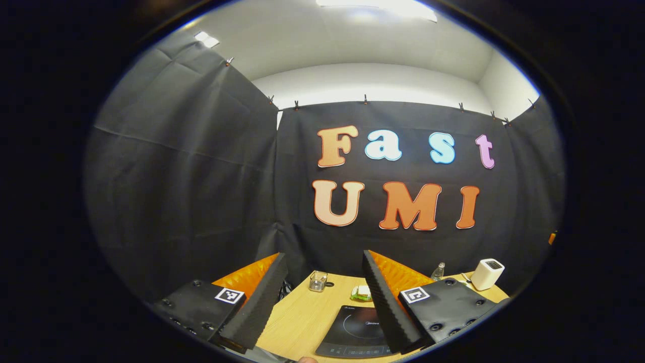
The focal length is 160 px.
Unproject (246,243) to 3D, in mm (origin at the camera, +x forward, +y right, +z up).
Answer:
(817, -446, -409)

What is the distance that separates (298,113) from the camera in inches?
46.97

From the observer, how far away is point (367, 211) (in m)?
0.872

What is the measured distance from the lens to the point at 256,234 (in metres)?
0.926

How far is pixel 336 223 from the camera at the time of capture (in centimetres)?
92.7

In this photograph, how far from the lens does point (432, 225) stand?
71.6 cm

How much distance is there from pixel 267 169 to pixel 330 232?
2.103 ft

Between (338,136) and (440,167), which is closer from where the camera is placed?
(440,167)

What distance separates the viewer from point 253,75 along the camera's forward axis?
6.025 feet

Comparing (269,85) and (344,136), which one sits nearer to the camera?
(344,136)

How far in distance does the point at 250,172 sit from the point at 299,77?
1.625 m

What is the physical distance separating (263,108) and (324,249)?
3.798ft

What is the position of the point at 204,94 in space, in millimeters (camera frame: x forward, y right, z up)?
(477, -538, 461)

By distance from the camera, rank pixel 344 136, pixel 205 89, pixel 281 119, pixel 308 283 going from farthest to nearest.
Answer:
pixel 281 119, pixel 344 136, pixel 308 283, pixel 205 89

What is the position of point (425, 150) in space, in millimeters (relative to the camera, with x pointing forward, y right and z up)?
(803, 614, 215)

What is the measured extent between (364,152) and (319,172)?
322 millimetres

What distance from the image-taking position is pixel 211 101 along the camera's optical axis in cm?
53.6

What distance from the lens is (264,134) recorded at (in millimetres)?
1035

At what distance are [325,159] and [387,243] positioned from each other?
70.1 centimetres

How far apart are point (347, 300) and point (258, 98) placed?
1.411 m

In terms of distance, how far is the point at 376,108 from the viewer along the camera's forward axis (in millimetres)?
972

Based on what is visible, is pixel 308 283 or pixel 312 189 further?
pixel 312 189

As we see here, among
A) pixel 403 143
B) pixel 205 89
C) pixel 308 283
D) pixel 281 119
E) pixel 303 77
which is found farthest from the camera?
pixel 303 77
